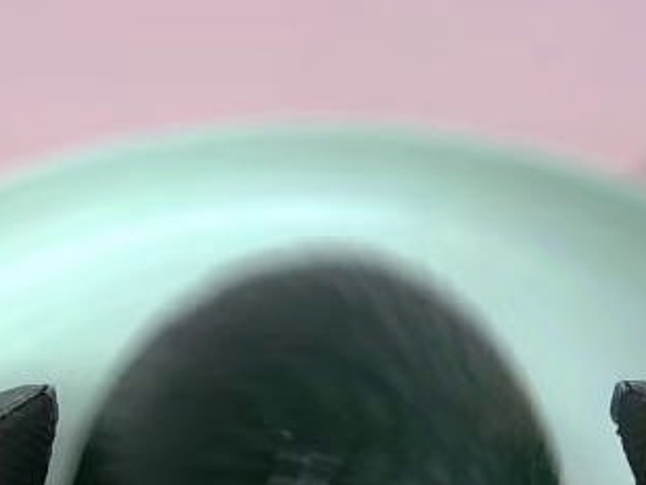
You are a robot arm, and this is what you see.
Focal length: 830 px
What's the distance to the spot at x=57, y=247 from the camera position in centimeters?
Answer: 17.2 centimetres
What's the distance to the spot at x=55, y=218 from the camera position in centimeters?
Answer: 17.3 centimetres
What's the distance to the spot at x=270, y=394 from the camera position in centimeters?
Answer: 8.1 centimetres
What's the distance to the spot at x=373, y=433 from the camera position in centimeters?
Answer: 7.8 centimetres
